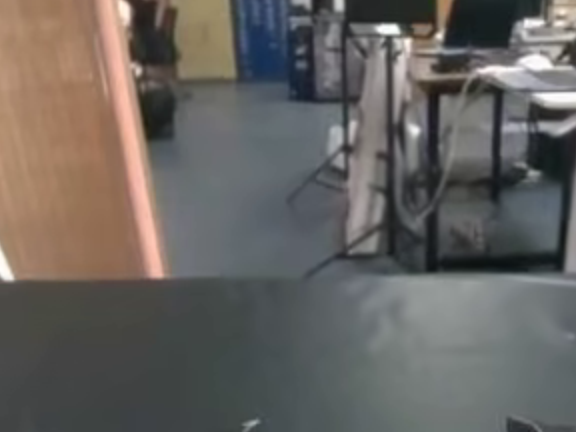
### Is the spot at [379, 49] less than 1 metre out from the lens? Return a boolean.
False

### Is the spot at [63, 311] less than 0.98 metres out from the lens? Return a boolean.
True

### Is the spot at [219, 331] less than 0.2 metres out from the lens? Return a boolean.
False

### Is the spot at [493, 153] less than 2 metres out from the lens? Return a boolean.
False

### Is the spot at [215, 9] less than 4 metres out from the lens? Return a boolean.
False

